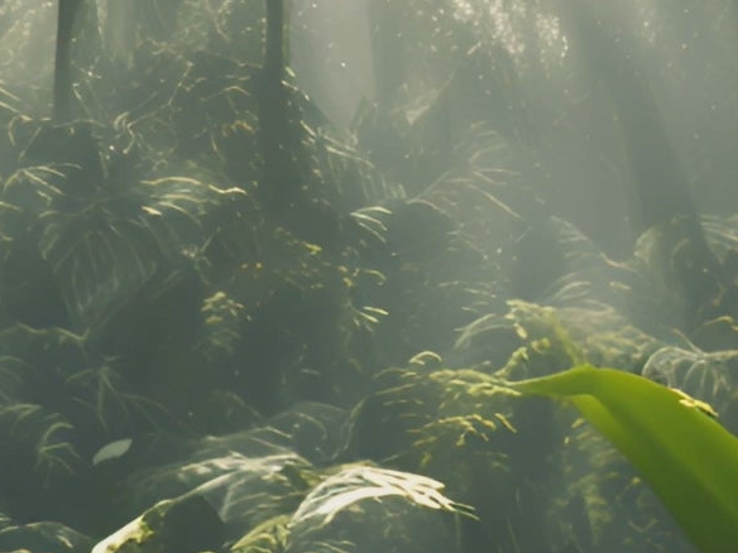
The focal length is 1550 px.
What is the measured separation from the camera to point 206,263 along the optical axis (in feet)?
23.5

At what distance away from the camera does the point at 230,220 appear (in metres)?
7.37

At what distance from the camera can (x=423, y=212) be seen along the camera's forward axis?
856 cm

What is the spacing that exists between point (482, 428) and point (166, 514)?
1.11 m

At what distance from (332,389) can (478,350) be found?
68cm

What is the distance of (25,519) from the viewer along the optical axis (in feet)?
19.5

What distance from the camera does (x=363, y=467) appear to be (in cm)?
392

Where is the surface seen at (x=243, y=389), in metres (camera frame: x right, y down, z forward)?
(-0.56, 0.51, 6.85)

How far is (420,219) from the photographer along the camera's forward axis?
335 inches

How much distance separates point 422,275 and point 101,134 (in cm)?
184

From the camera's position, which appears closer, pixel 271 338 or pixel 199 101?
pixel 271 338

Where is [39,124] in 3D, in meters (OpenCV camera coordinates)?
(-1.78, -0.81, 8.39)

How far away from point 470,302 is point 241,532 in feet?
11.1

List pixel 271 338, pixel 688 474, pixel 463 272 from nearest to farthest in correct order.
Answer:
pixel 688 474 < pixel 271 338 < pixel 463 272

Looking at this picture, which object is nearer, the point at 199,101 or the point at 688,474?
the point at 688,474

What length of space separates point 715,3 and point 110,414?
5.71m

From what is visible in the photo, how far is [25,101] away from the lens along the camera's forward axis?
8852mm

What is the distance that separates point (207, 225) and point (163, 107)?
127 centimetres

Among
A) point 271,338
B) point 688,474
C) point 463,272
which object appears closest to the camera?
point 688,474

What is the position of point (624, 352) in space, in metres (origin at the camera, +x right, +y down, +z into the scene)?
(0.88, 0.27, 5.40)

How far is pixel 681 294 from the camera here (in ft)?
25.4

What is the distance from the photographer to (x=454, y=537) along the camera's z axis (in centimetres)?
475

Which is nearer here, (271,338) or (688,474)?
(688,474)
